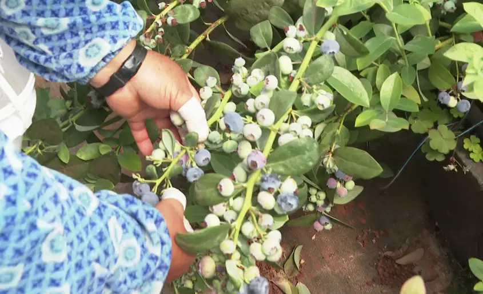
Tell which is farther away: the clover leaf at (x=442, y=139) or the spot at pixel (x=298, y=161).
A. the clover leaf at (x=442, y=139) B. the spot at pixel (x=298, y=161)
A. the clover leaf at (x=442, y=139)
Depth comparison between the green leaf at (x=202, y=238) and the spot at pixel (x=372, y=217): which is farther?
A. the green leaf at (x=202, y=238) B. the spot at pixel (x=372, y=217)
B. the spot at pixel (x=372, y=217)
What distance separates the spot at pixel (x=50, y=105) from the camera?
A. 91 millimeters B. 180 millimeters C. 353 millimeters D. 692 millimeters
D. 692 millimeters
What depth would a depth sensor at the camera report for the black wristwatch at (x=124, y=72)?
A. 920 millimeters B. 279 millimeters C. 618 millimeters D. 415 millimeters
C. 618 millimeters
